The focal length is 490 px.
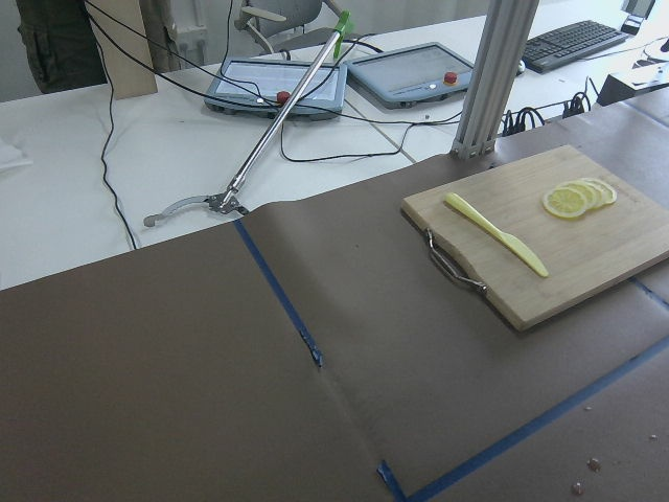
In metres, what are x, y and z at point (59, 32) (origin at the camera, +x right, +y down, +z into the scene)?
(-0.707, -0.566, 1.239)

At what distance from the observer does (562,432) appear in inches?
17.91

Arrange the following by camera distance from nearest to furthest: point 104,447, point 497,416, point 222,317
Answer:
point 104,447
point 497,416
point 222,317

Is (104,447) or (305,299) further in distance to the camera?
(305,299)

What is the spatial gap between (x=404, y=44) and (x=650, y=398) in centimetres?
110.2

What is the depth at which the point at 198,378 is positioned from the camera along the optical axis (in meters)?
0.478

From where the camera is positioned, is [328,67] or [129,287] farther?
[328,67]

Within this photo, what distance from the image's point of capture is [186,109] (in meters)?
1.051

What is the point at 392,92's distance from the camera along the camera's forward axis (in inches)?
42.76

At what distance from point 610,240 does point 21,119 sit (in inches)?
43.08

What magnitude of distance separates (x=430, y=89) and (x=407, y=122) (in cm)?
12.2

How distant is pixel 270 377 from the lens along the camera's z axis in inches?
19.00

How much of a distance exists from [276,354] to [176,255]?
0.191m

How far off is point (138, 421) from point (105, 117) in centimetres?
77.6

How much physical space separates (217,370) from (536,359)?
330mm

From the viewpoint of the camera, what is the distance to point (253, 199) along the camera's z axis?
0.843 metres

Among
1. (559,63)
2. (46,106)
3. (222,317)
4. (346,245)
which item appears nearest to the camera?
(222,317)

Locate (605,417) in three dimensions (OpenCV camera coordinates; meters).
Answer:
(0.261, 0.158, 0.467)

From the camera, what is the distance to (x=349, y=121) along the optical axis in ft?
3.428

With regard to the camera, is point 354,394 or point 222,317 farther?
point 222,317

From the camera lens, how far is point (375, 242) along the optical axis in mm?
627

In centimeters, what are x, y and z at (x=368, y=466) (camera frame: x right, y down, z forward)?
(2.9, 18.6, 42.5)

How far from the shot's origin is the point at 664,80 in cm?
109.0
